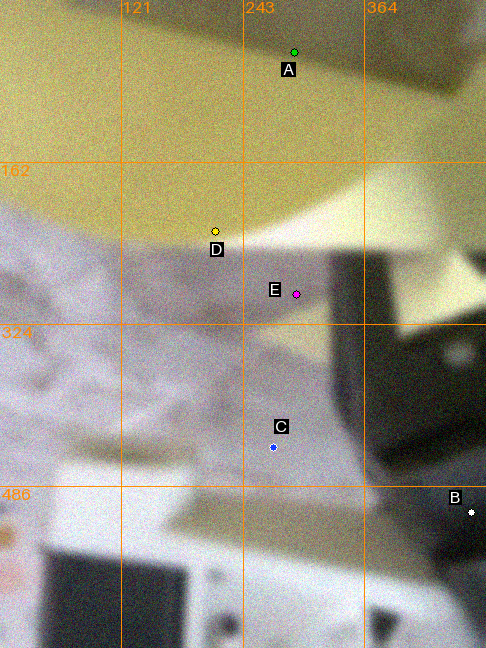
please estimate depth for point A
Point A appears at a camera distance of 15.9 centimetres.
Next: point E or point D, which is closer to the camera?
Point E and point D differ in depth, and the closer of them is point D.
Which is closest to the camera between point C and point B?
From the camera's viewpoint, the closer of point C and point B is point B.
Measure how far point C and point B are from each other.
The estimated distance from point B to point C is 31.6 centimetres.
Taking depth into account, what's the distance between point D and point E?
The actual distance between point D and point E is close to 19.0 centimetres.
